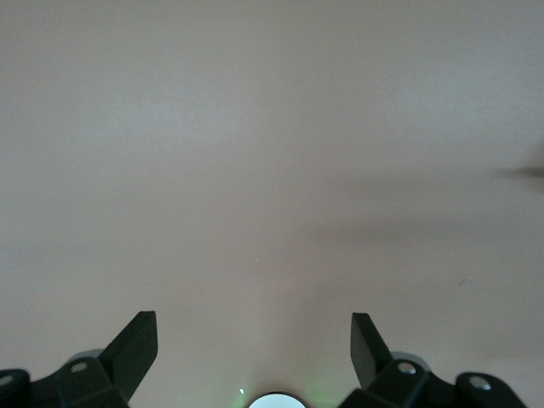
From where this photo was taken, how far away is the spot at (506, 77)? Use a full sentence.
The spot at (506, 77) is at a depth of 581 mm.
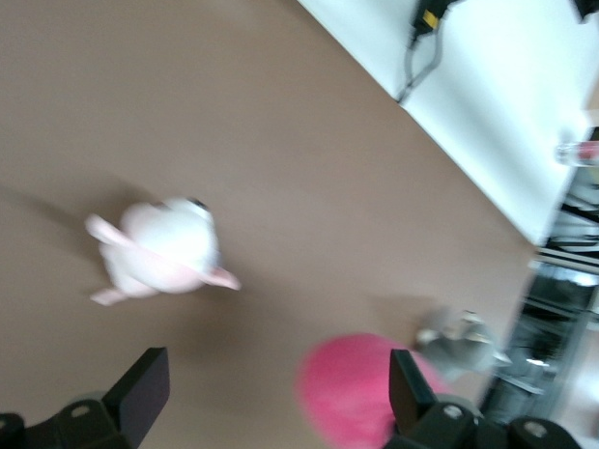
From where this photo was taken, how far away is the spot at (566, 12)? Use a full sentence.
The spot at (566, 12) is at a depth of 1010 mm.
